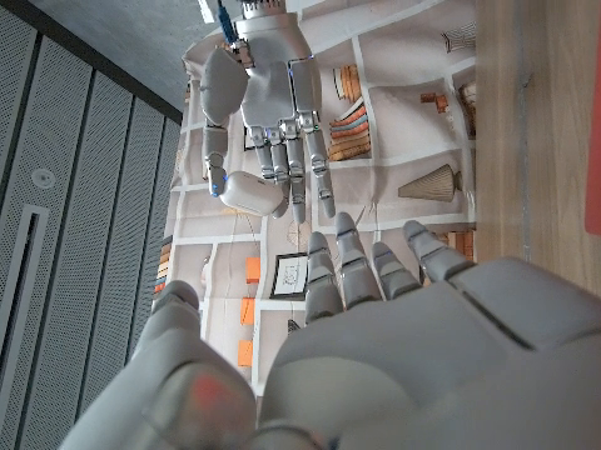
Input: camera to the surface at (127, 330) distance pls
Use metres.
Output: 1.489 m.
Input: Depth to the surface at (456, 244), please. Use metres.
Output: 0.566 m.
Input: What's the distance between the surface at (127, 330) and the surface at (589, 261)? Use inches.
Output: 69.6 in.
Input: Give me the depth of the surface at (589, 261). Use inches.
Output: 7.6 in.
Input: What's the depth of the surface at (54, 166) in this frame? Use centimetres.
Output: 121.8 cm.
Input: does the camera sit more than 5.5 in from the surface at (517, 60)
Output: Yes.
